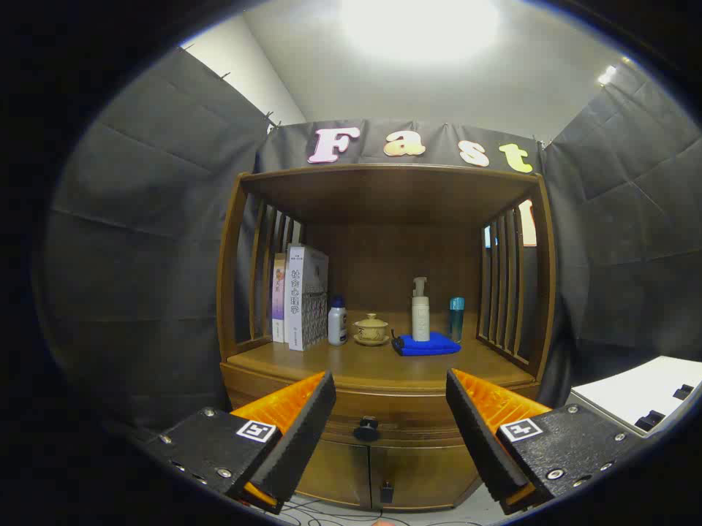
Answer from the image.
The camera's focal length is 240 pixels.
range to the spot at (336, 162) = 45.8 inches
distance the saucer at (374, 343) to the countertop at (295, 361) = 7.7 inches
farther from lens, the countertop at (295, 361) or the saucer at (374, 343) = the saucer
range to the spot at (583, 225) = 26.7 inches
